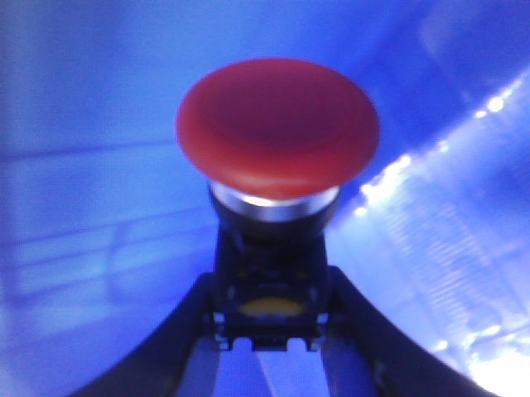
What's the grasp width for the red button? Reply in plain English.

37mm or so.

